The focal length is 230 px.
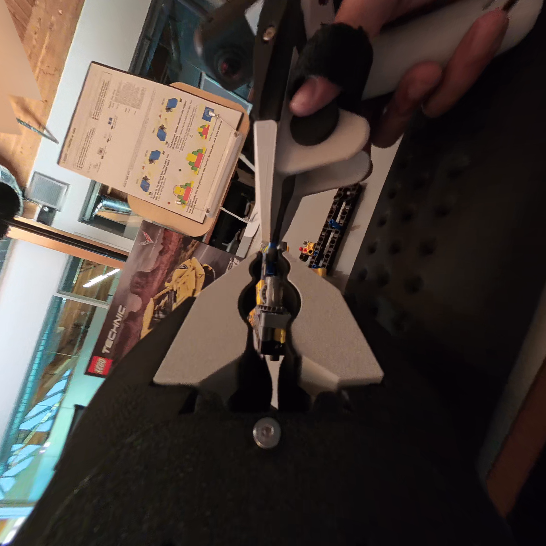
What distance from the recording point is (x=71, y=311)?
3.83 m

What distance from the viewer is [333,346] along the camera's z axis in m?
0.07

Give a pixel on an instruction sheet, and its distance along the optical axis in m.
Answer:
[153,142], 0.578 m

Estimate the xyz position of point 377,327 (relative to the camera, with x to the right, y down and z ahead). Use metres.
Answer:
(0.037, 0.019, 0.081)

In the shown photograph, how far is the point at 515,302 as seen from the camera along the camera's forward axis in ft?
0.30

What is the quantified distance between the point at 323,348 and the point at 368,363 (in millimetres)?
14

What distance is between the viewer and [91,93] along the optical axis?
600mm

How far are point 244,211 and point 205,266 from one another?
1.92m

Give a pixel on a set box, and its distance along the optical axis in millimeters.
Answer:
(153,295), 552 millimeters

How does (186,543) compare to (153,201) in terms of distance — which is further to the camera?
(153,201)

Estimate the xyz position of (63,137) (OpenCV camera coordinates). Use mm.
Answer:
(-2803, -1807, 3062)

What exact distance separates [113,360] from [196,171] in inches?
19.52

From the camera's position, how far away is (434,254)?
11.6 centimetres

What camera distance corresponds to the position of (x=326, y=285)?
0.333ft

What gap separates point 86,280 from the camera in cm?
381.5

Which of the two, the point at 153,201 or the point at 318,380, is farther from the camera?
the point at 153,201

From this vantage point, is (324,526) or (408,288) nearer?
(324,526)

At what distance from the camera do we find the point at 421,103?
0.457 feet

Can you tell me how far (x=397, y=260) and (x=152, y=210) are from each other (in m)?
0.61
